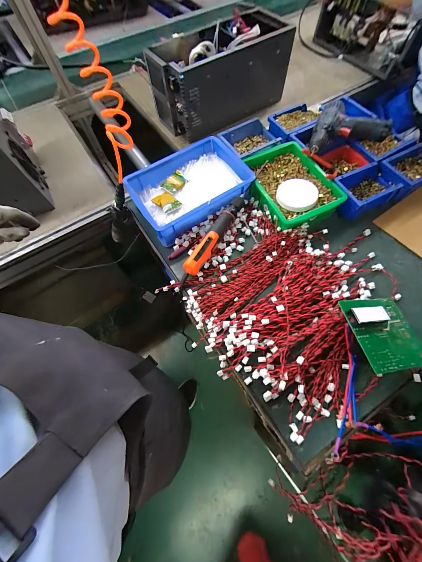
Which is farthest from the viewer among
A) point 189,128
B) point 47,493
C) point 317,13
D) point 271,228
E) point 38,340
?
point 317,13

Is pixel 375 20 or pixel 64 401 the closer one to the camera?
pixel 64 401

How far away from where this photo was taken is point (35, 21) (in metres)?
0.692

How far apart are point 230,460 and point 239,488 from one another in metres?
0.110

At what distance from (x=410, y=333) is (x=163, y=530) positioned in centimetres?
118.6

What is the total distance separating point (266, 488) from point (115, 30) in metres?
2.149

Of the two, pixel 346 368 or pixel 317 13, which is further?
pixel 317 13

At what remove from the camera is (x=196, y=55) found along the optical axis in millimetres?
690

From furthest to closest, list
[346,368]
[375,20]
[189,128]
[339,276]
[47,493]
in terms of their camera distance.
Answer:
1. [375,20]
2. [189,128]
3. [339,276]
4. [346,368]
5. [47,493]

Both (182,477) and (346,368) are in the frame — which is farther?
(182,477)

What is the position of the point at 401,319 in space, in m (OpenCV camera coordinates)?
(0.396, 0.081, 0.481)

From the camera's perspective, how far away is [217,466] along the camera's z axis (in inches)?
43.52

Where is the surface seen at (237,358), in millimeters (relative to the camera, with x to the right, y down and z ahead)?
(57, 164, 487)

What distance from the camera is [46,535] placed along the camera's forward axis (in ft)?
0.413

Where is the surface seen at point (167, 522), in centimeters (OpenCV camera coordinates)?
(-17.9, 99.9, 95.4)

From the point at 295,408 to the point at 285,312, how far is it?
0.186 metres

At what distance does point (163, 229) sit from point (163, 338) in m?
0.880

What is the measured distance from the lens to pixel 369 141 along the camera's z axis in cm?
65.0

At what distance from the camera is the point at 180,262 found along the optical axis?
1.955 feet

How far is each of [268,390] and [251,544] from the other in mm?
975

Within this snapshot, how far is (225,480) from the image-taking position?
1064 mm

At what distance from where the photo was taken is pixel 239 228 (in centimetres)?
62.4

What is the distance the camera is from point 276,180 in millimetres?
633
